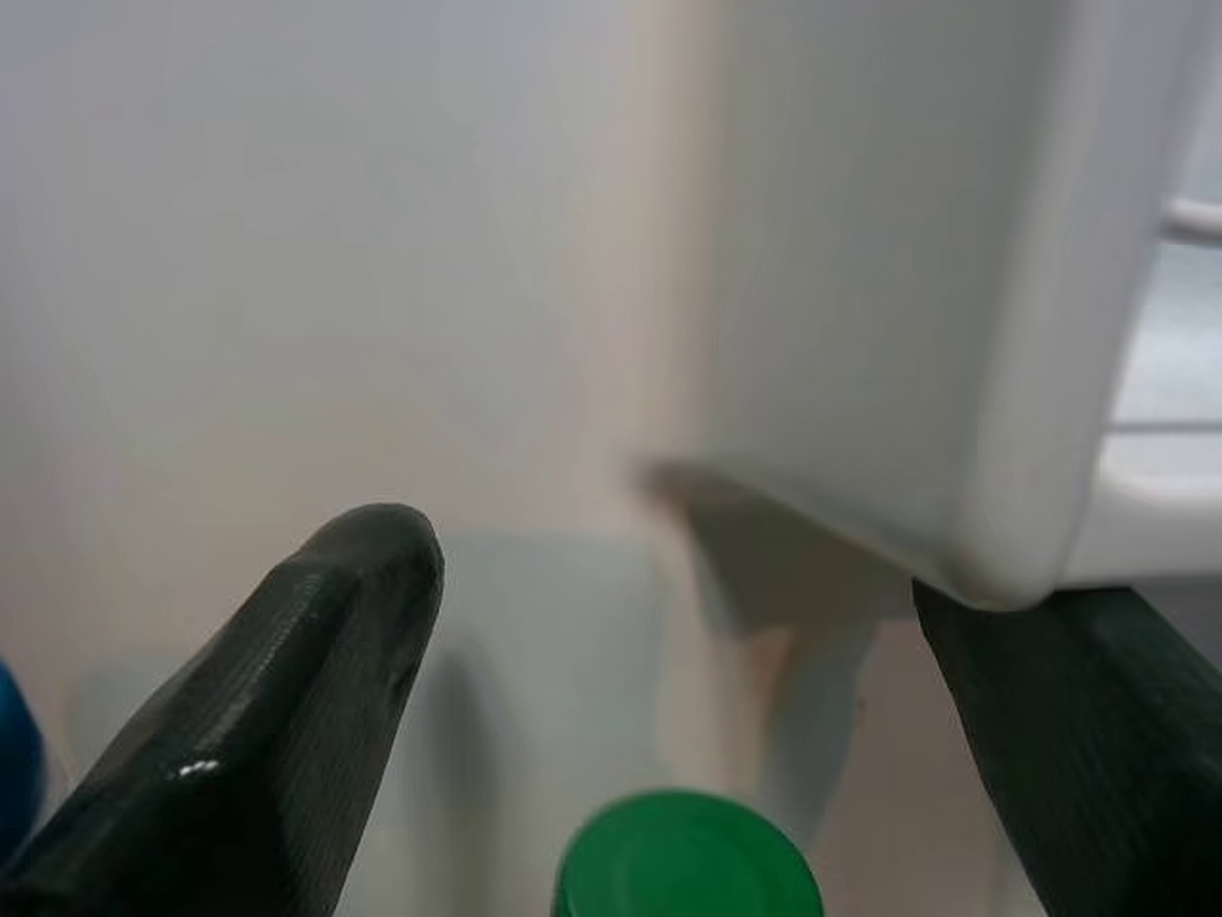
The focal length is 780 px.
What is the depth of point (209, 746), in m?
0.058
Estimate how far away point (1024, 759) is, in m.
0.072
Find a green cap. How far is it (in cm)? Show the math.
Pixel: (686, 858)
Edge pixels: (566, 853), (800, 853)
Apparent size = 800 - 566 = 234 px
Physical size ≈ 2.7 cm
Distance = focal length × physical size / apparent size = 780 × 2.7 / 234 = 9.0 cm
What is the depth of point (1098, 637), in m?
0.065
